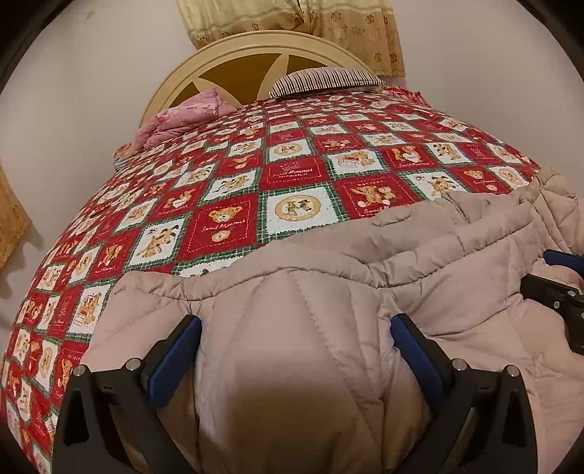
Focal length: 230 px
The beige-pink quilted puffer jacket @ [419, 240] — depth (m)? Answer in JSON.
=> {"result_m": 0.122}
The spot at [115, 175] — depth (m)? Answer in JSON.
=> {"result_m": 0.716}
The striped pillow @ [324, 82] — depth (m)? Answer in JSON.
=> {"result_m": 0.886}
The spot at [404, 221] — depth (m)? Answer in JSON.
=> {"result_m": 0.133}
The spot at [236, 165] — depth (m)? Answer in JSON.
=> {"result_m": 0.345}
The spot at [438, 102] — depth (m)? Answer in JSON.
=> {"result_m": 1.204}
